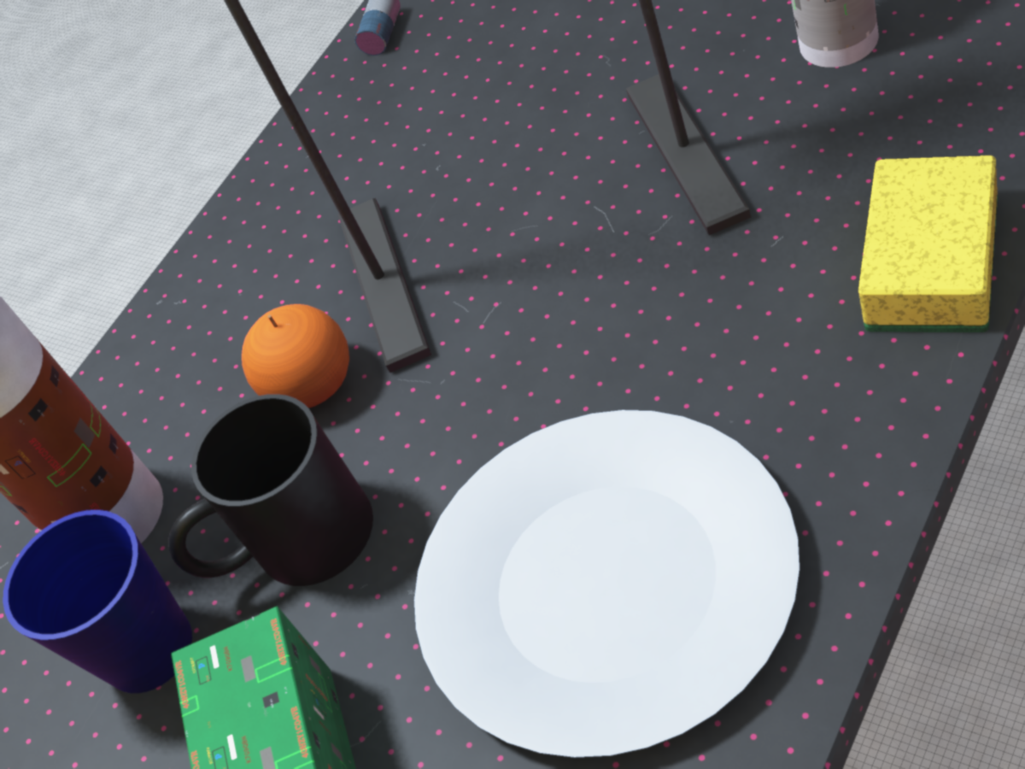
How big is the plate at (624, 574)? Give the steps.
Real size ≈ 21.6 cm
Opposite edges: (431, 671), (782, 495)
Size in pixels = √((782 - 431)² + (671 - 495)²) = 393 px
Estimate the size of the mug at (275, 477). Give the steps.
Real size ≈ 10.9 cm
Opposite edges: (266, 573), (283, 395)
Size in pixels = √((283 - 266)² + (573 - 395)²) = 179 px
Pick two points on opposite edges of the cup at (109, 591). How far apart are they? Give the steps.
Real size ≈ 7.6 cm
Opposite edges: (70, 660), (139, 540)
Size in pixels = √((139 - 70)² + (660 - 540)²) = 138 px
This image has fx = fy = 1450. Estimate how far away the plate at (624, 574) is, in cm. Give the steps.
Distance from the camera = focal length · real size / size in pixels = 1450 · 21.6 / 393 = 79.7 cm
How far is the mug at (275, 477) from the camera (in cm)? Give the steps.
Distance from the camera = focal length · real size / size in pixels = 1450 · 10.9 / 179 = 88.3 cm
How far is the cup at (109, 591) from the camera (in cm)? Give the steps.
Distance from the camera = focal length · real size / size in pixels = 1450 · 7.6 / 138 = 79.9 cm
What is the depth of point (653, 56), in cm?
107.6
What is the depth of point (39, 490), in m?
0.86
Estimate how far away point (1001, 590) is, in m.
1.71
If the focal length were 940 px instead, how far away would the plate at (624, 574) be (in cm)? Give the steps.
Distance from the camera = focal length · real size / size in pixels = 940 · 21.6 / 393 = 51.7 cm
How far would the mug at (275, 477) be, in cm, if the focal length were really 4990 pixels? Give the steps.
Distance from the camera = focal length · real size / size in pixels = 4990 · 10.9 / 179 = 303.9 cm
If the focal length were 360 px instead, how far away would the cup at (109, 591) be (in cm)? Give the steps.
Distance from the camera = focal length · real size / size in pixels = 360 · 7.6 / 138 = 19.8 cm
